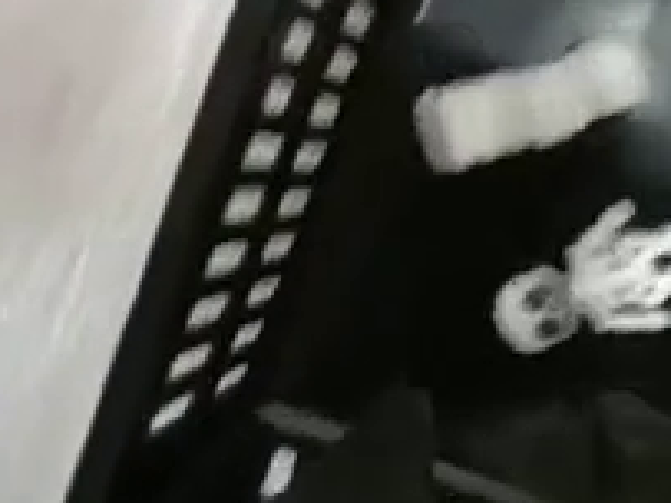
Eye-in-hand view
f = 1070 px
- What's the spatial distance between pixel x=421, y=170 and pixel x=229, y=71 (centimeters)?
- 5.5cm
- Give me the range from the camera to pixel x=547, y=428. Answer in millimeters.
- 166mm
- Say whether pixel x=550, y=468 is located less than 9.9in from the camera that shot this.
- Yes
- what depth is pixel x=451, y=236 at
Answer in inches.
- 6.5in
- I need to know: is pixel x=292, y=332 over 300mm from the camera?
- No
